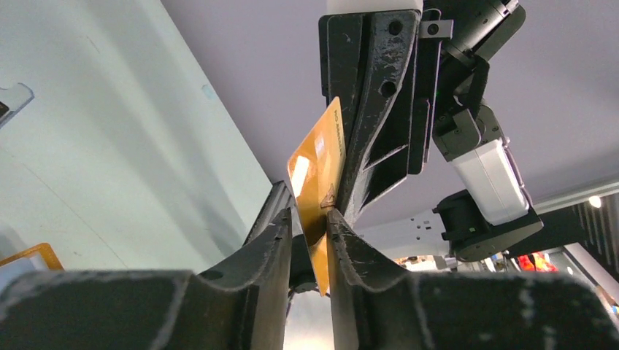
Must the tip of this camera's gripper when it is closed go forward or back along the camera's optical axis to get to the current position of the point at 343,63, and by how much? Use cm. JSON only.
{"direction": "forward", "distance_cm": 2.8}

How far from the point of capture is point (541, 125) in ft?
2.050

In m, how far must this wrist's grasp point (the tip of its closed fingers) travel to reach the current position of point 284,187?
0.698

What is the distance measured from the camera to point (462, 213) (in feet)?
1.558

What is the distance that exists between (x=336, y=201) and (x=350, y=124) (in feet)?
0.146

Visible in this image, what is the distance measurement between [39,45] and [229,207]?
0.349 m

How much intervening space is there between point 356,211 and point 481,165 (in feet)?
0.790

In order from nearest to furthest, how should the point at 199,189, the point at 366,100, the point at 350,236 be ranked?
the point at 350,236, the point at 366,100, the point at 199,189

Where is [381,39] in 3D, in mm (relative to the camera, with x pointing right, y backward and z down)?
(38, -169, -73)

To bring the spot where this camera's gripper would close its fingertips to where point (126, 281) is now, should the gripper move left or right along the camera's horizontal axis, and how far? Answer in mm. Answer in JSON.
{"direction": "left", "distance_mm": 18}

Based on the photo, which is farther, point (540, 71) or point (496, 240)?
point (540, 71)

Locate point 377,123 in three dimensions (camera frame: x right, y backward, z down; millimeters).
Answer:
(35, -167, -28)

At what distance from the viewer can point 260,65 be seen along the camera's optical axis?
70.5 cm

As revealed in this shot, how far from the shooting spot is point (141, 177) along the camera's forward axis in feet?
1.402

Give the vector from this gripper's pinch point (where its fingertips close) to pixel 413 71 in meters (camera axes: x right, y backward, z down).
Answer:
(0.061, -0.034, -0.080)

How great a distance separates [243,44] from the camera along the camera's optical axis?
68.8 cm

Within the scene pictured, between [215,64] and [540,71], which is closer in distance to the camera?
[540,71]

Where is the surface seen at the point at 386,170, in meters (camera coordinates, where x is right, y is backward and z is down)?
(0.049, -0.204, -0.003)

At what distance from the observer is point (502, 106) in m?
0.611

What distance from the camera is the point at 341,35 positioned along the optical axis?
0.581 feet

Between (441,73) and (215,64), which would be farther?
(215,64)

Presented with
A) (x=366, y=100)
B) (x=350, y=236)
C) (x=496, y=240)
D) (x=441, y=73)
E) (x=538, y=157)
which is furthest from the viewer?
(x=538, y=157)

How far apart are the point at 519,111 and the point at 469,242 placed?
0.329 meters

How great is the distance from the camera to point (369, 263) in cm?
8.3

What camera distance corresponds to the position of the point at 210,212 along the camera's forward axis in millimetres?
532

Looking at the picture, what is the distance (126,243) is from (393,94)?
35.6cm

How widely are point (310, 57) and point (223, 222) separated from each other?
396mm
